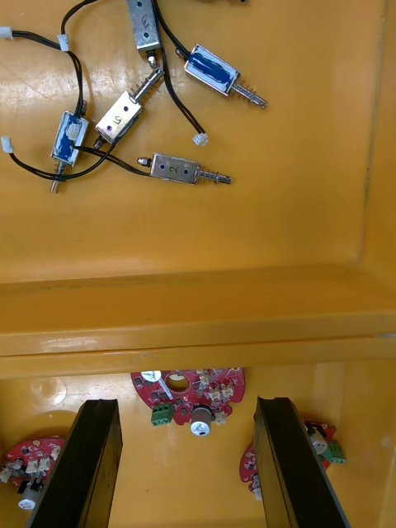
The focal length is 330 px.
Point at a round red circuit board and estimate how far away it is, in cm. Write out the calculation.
Location: (218, 391)
Edge pixels: (142, 398), (243, 394)
Span in pixels = sqrt((243 - 142)**2 + (398 - 394)**2) = 101 px
True span ~ 8.4 cm
Depth = focal length * true span / span in pixels = 330 * 8.4 / 101 = 27.4 cm
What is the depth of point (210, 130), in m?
0.209
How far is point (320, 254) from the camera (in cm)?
23.5
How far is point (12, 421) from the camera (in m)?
0.280
